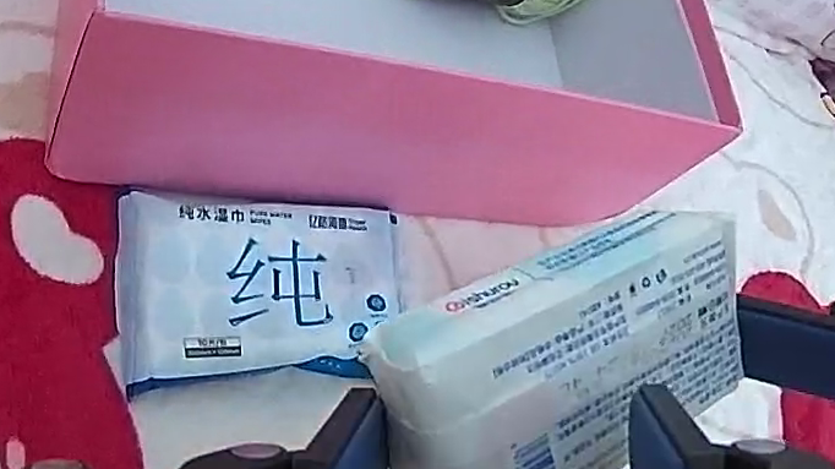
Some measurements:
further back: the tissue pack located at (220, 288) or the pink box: The tissue pack.
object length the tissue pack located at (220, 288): 116 millimetres.
